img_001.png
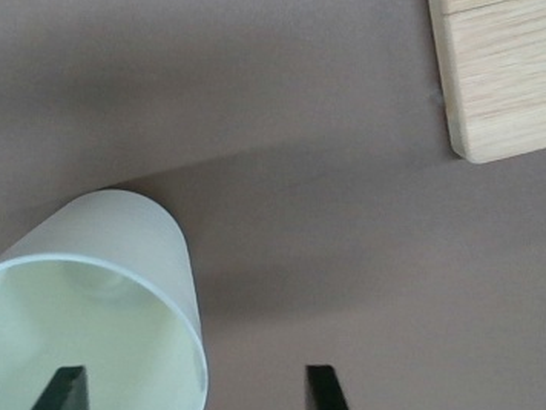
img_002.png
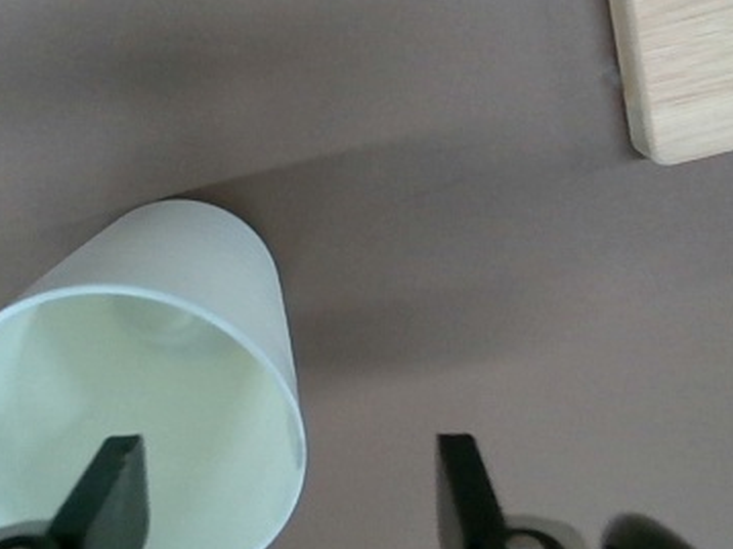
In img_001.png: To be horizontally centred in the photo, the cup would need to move right.
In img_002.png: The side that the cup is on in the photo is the left.
